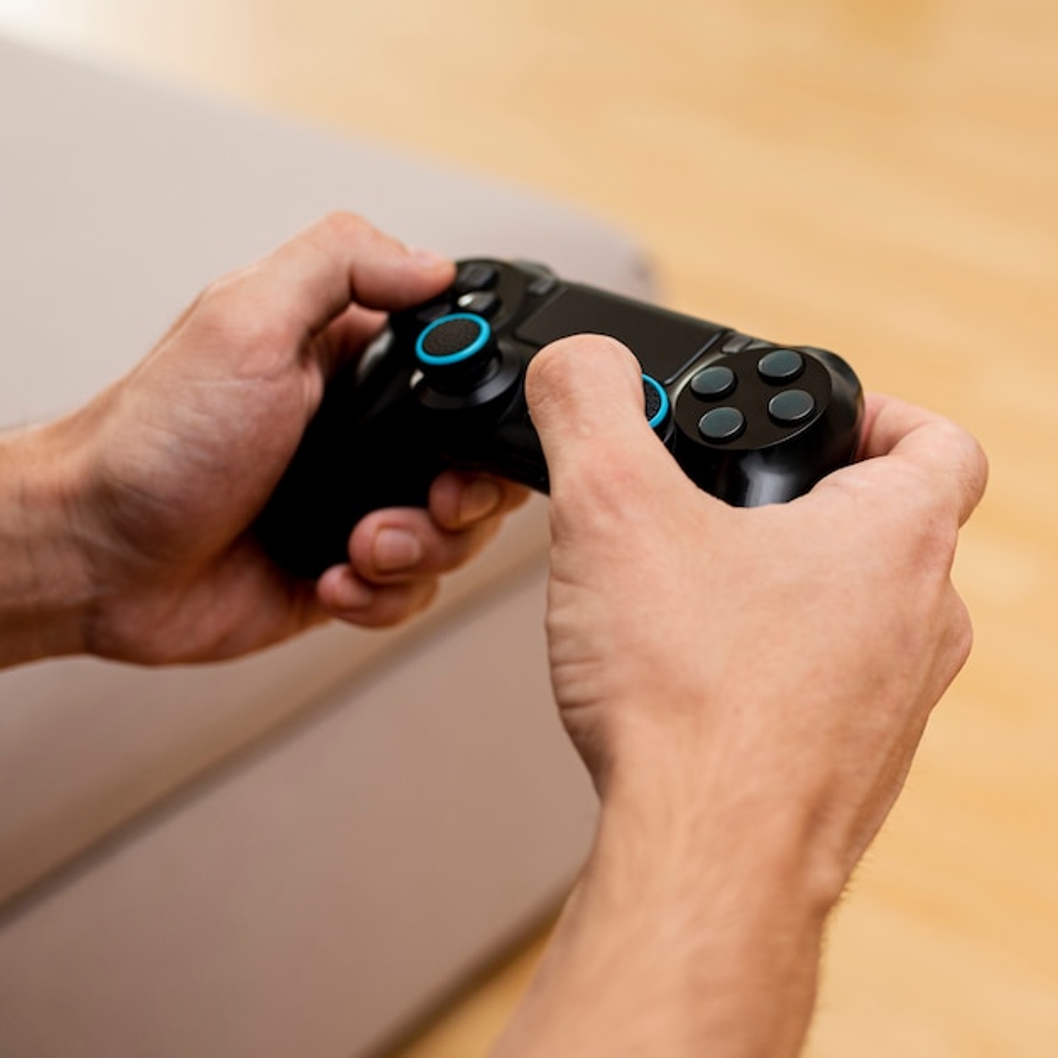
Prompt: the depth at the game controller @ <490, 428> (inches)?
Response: 24.6 in.

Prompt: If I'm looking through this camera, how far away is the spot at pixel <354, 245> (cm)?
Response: The depth is 67.6 cm.

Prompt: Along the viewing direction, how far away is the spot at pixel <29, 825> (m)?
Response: Its depth is about 0.668 m.

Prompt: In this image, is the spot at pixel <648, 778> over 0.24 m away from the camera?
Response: Yes.

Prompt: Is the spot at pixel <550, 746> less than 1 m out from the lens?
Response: Yes.

